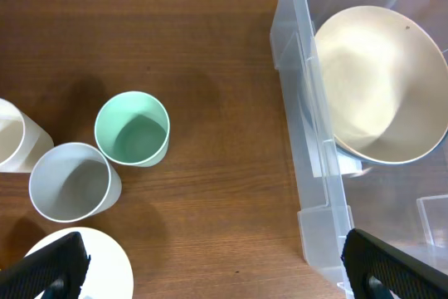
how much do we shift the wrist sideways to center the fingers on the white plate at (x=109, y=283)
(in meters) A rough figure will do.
Left: 0.12 meters.

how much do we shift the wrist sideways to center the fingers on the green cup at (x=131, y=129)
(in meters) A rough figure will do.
Left: 0.11 meters.

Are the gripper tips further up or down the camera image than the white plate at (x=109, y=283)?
Up.

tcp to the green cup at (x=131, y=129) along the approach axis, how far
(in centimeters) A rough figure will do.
~25 centimeters.

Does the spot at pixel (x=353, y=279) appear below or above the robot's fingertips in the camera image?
Below.

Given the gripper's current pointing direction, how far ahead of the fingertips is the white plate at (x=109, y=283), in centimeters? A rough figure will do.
~13 centimeters.

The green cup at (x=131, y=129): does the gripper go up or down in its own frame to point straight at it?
Down.

